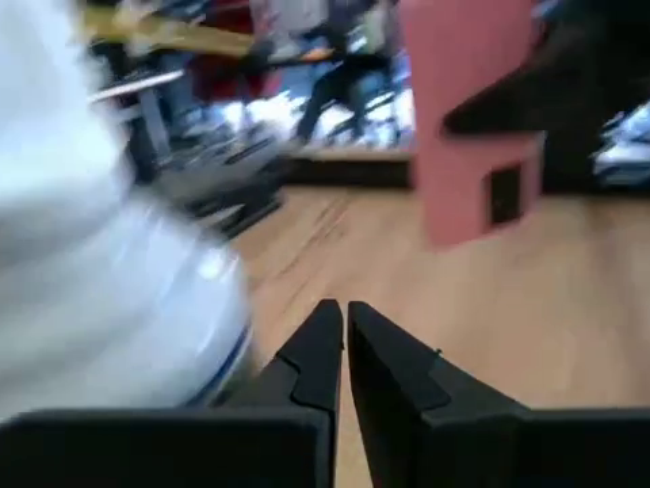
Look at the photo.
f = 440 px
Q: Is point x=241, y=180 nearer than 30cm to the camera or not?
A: no
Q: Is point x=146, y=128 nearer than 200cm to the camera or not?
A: no
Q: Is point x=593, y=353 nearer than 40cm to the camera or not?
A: yes
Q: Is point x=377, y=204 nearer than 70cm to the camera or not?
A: yes
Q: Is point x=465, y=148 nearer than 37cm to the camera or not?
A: yes
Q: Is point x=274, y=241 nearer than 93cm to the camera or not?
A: yes
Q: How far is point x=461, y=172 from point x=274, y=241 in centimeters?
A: 23.9cm
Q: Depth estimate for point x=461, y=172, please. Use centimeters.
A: 26.5cm
